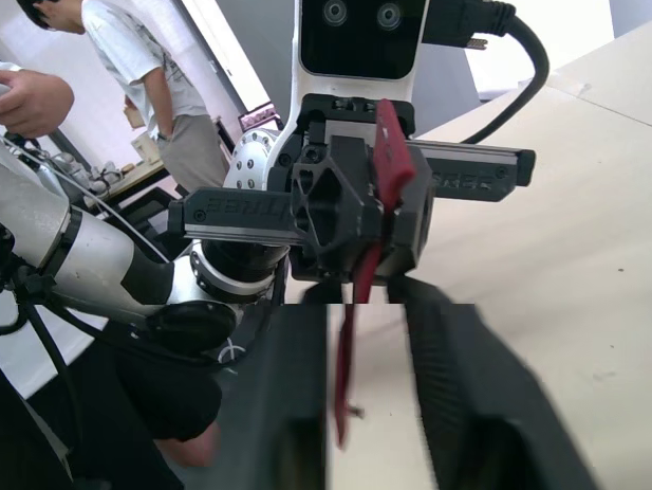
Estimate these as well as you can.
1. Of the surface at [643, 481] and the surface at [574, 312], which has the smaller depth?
The surface at [643, 481]
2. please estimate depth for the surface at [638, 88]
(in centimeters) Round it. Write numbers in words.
Forty-five centimetres
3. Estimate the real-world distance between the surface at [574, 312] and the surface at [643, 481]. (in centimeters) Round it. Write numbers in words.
Ten centimetres
